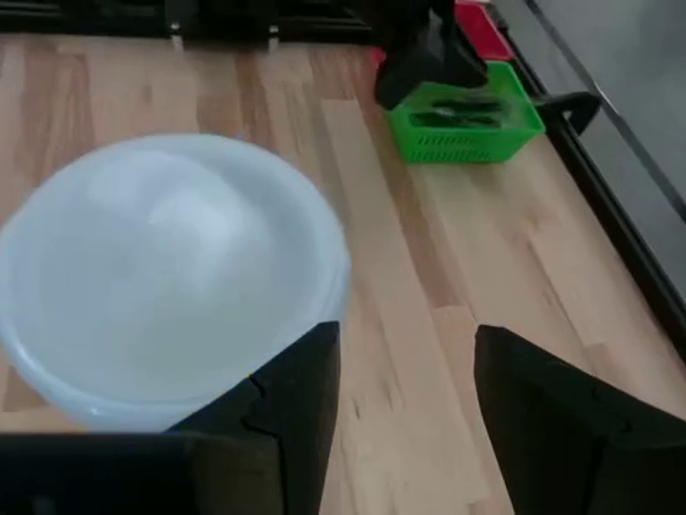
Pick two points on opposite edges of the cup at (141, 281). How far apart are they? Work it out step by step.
Actual size: about 10.3 cm
Edges: (12, 363), (306, 179)
Apparent size = sqrt((306 - 12)^2 + (363 - 179)^2) = 347 px
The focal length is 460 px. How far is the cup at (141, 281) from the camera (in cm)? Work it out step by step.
Depth = focal length * actual size / apparent size = 460 * 10.3 / 347 = 13.7 cm
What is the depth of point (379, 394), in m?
0.351
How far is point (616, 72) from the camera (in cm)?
244.9
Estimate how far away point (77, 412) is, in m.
0.121
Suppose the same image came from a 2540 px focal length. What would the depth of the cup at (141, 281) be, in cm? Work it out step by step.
Depth = focal length * actual size / apparent size = 2540 * 10.3 / 347 = 75.4 cm
